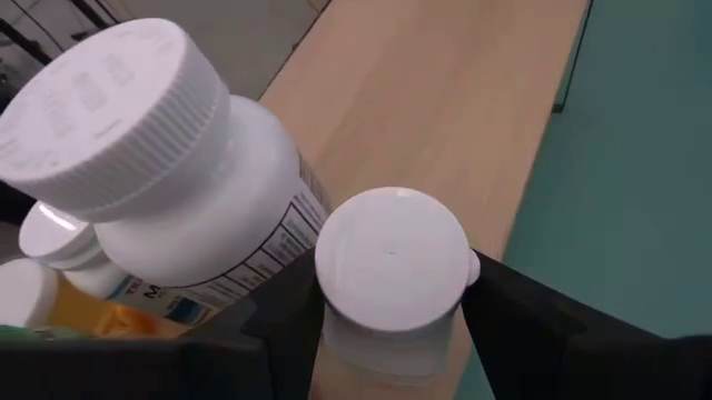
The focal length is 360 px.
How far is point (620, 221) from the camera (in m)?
0.30
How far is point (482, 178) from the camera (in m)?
0.19
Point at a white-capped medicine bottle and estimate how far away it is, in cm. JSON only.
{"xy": [149, 153], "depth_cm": 7.3}
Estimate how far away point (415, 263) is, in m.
0.09
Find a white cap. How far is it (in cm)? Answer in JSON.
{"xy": [107, 120], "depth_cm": 7.4}
